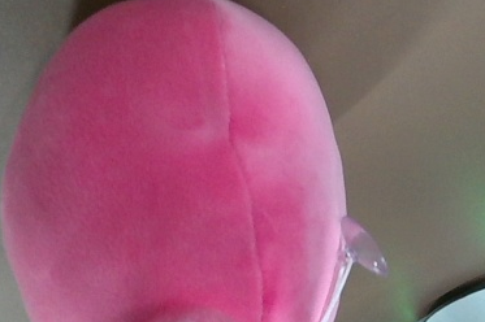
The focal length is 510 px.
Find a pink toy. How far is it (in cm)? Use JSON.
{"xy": [173, 199], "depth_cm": 15.3}
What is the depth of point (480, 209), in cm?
42.7
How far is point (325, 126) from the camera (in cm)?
19.4
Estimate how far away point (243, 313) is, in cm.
14.4
